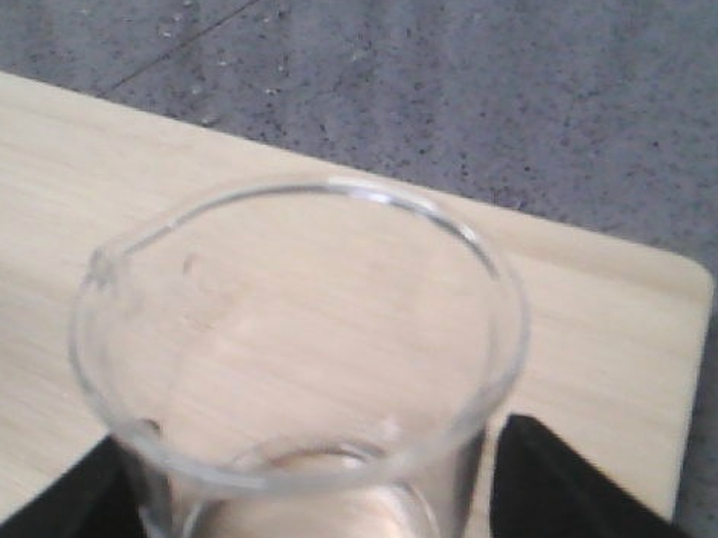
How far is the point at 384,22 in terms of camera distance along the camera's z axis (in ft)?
1.101

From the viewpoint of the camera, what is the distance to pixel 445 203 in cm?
19.6

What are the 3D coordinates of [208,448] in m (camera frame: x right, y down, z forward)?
(-0.027, 0.033, 0.135)

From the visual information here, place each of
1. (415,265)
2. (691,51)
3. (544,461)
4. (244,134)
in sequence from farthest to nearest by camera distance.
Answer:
(691,51), (244,134), (415,265), (544,461)

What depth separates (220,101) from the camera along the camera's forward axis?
0.907 feet

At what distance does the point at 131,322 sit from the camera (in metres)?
0.103

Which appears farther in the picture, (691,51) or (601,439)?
(691,51)

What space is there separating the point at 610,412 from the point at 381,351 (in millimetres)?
45

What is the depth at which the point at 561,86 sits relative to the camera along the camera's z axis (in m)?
0.289

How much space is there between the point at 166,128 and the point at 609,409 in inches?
5.94

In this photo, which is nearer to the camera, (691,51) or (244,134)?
(244,134)

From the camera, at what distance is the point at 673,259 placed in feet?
0.591

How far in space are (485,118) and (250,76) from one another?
93 millimetres

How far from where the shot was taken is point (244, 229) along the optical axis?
14.8cm

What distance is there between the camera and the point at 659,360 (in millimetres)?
155

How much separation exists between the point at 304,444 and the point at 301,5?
263 mm

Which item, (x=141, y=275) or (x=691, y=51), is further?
(x=691, y=51)

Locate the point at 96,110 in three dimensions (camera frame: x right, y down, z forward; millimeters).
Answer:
(-83, -50, 234)

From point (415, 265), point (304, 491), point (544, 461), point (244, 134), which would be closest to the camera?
point (304, 491)

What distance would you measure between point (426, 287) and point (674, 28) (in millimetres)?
229

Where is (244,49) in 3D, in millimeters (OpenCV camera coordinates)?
(-48, -92, 311)

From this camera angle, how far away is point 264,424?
0.140 metres

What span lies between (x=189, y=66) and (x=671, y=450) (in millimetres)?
232
